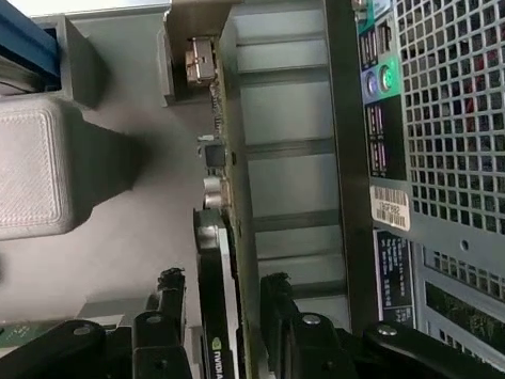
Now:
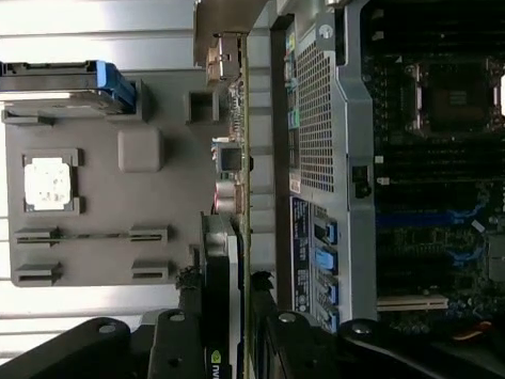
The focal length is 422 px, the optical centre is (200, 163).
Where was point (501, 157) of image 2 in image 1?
out of view
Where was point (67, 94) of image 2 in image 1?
out of view
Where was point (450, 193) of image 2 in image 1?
out of view
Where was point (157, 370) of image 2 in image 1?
on the gripper
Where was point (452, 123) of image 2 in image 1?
out of view
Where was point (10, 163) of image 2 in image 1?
out of view
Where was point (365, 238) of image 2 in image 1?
out of view
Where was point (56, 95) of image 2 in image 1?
out of view
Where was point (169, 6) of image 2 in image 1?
out of view
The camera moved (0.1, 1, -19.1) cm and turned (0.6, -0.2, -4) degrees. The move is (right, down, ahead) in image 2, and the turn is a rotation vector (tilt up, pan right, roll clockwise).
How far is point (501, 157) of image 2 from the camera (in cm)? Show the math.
Match in image 1: out of view, so can't triangulate
Estimated depth ≈ 40.6 cm
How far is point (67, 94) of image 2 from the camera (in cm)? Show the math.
Match in image 1: out of view, so can't triangulate
Estimated depth ≈ 26.9 cm
